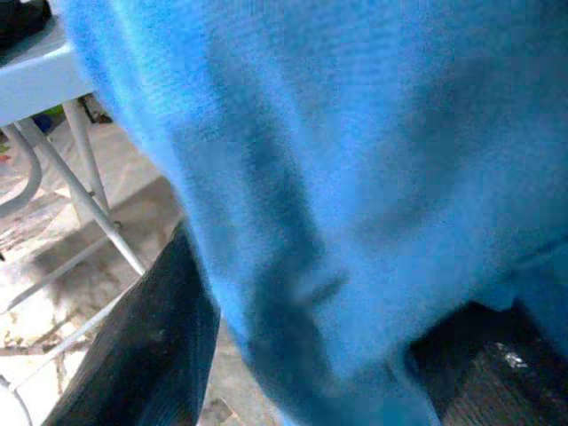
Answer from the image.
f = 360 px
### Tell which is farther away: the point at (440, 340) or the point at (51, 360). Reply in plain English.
Between the point at (440, 340) and the point at (51, 360), the greater distance from the camera belongs to the point at (51, 360).

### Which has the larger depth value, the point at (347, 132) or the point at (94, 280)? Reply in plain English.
In terms of distance to the camera, between the point at (347, 132) and the point at (94, 280) the larger belongs to the point at (94, 280).

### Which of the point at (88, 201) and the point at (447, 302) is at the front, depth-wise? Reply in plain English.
Of the point at (447, 302) and the point at (88, 201), the one nearer the lens is the point at (447, 302).

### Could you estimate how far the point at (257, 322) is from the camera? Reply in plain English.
The point at (257, 322) is at a depth of 0.070 meters.

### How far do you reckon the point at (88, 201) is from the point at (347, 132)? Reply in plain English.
Between the point at (88, 201) and the point at (347, 132), the distance is 0.846 meters.

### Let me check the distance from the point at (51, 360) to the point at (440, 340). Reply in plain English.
Between the point at (51, 360) and the point at (440, 340), the distance is 0.968 meters.

